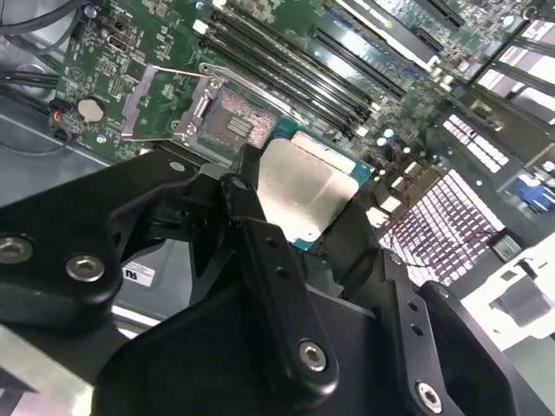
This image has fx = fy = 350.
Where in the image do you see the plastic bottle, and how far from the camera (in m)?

I can't find the plastic bottle in this picture.

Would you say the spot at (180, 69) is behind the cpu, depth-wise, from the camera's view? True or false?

true

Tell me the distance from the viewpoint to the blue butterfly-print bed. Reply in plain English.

This photo doesn't show any blue butterfly-print bed.

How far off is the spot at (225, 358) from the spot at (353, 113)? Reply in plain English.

The straight-line distance between the spot at (353, 113) and the spot at (225, 358) is 0.264 m.

